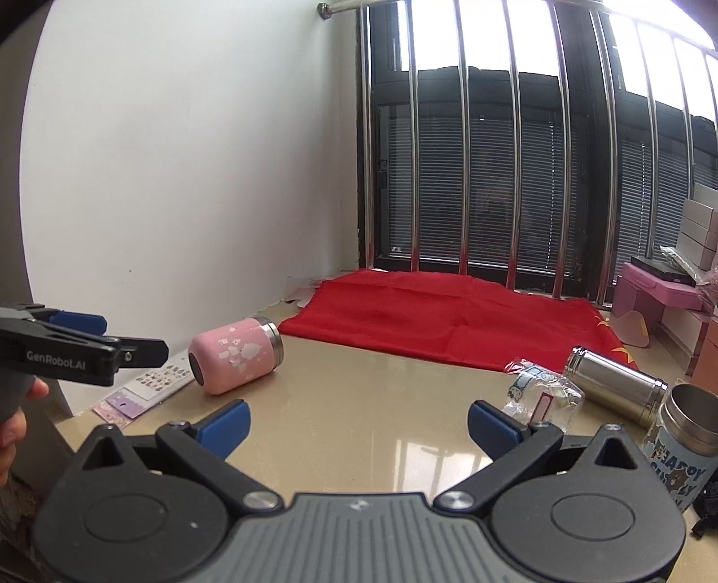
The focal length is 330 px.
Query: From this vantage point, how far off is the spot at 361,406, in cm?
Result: Close to 39.0 centimetres.
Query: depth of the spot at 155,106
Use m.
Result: Roughly 0.359 metres.
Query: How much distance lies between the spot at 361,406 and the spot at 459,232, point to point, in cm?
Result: ~62.2 centimetres
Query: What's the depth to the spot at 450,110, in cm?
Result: Estimated at 72.6 centimetres.
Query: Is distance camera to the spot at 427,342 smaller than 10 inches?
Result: No
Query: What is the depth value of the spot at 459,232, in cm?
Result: The depth is 83.9 centimetres.
